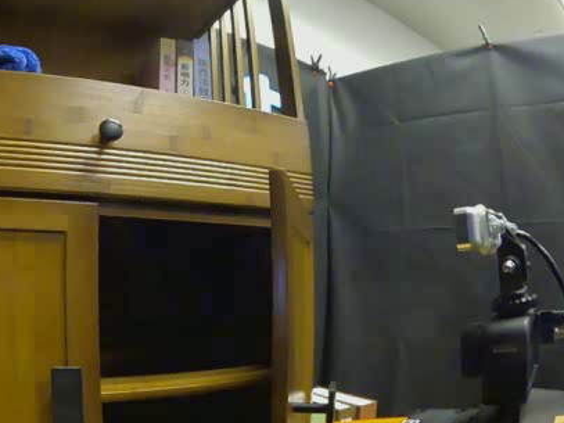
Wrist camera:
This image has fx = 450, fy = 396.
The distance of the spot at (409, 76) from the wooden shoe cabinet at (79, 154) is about 1361 millimetres.
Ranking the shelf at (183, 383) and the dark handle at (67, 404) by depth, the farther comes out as the shelf.
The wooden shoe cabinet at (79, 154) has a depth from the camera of 438 millimetres.
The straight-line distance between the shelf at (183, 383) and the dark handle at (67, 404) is 156 millimetres.
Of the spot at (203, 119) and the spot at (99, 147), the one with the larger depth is the spot at (203, 119).
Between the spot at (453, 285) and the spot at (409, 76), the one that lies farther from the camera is the spot at (409, 76).
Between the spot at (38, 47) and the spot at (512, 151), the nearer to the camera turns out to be the spot at (38, 47).
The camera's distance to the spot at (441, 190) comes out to 1367 millimetres.
